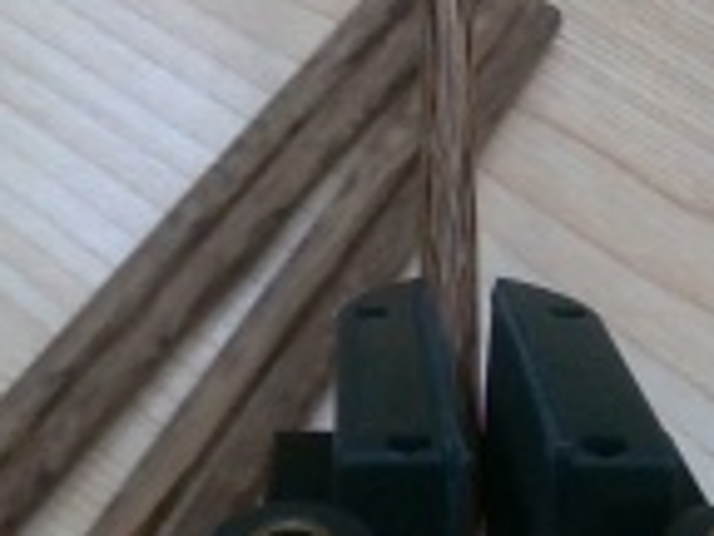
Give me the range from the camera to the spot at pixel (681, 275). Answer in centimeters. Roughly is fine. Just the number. 16
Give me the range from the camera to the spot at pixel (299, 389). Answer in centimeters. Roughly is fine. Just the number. 14
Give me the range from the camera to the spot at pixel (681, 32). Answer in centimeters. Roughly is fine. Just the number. 19
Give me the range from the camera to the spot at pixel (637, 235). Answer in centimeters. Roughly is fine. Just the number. 17
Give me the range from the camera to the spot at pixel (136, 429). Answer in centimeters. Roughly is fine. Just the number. 14
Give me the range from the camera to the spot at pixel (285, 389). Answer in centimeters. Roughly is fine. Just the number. 14
